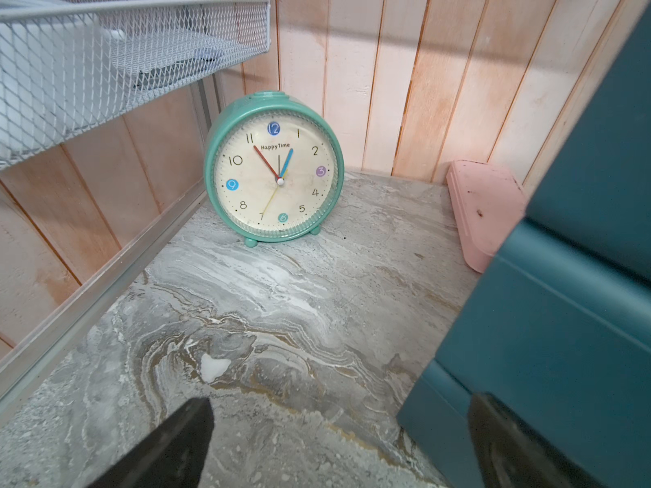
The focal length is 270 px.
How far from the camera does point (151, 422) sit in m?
0.17

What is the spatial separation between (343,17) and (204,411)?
0.41m

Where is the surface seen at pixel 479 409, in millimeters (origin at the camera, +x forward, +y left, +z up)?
(87, -51, -52)

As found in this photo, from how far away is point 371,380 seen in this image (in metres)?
0.19

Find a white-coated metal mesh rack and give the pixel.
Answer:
[40,84]

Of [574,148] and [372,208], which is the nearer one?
[574,148]

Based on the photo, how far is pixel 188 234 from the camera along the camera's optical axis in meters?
0.29

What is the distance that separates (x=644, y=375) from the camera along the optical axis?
0.209 ft

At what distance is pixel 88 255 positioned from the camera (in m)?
0.30

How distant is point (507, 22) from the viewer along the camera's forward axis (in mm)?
314

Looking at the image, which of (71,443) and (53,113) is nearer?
(53,113)

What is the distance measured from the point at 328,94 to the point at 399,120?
4.29 inches

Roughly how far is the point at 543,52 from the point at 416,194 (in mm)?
213

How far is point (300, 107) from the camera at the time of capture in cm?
22.2

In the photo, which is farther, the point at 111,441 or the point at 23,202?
the point at 23,202

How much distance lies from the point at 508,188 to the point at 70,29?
40.3 cm

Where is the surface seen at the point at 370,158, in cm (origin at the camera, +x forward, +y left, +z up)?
(43.6, -7.3, 12.7)

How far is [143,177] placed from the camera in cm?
34.6
